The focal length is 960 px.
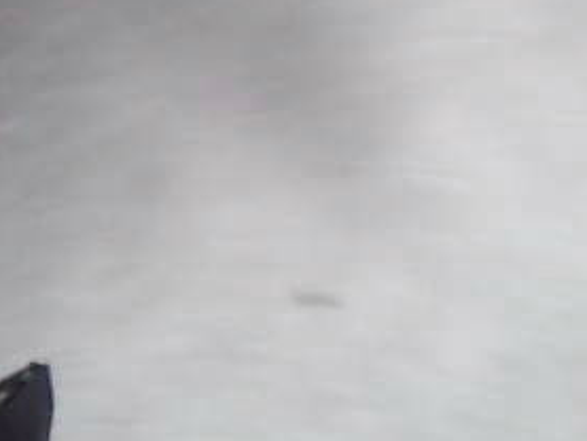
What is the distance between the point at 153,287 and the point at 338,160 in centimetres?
5.9

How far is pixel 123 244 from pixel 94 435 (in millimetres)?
47

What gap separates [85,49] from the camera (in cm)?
24.3

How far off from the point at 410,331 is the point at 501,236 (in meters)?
0.038

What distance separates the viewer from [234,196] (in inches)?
9.86

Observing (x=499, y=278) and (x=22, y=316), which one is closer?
(x=22, y=316)

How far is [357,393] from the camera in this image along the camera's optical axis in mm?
255

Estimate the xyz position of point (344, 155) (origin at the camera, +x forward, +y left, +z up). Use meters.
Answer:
(0.259, -0.014, 0.017)

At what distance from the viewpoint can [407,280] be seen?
0.856 ft

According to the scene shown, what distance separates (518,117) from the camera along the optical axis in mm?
272

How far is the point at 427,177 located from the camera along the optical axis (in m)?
0.264

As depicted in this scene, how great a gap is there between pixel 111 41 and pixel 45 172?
37 mm

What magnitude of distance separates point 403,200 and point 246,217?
0.044 m

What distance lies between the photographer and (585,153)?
0.908 feet

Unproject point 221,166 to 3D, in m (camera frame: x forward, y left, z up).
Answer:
(0.250, 0.019, 0.014)

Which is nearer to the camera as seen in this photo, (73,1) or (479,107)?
(73,1)

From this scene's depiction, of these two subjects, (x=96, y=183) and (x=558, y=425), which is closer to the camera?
(x=96, y=183)

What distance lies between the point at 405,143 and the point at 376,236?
0.027 metres

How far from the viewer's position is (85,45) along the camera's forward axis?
24.3cm

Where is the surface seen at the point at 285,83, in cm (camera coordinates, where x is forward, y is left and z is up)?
(25.5, 0.2, 3.6)

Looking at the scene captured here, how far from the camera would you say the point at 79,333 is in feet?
0.785
